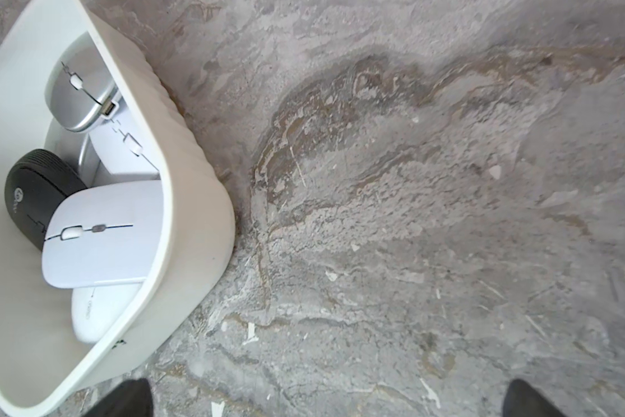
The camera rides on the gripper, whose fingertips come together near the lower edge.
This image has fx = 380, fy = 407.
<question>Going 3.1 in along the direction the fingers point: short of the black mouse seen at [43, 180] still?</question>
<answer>Yes</answer>
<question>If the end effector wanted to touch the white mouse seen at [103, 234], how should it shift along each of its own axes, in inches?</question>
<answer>Left: 5.1 in / down: 1.3 in / forward: 4.6 in</answer>
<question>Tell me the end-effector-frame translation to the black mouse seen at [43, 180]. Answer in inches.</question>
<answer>Left: 8.0 in / down: 1.2 in / forward: 6.9 in</answer>
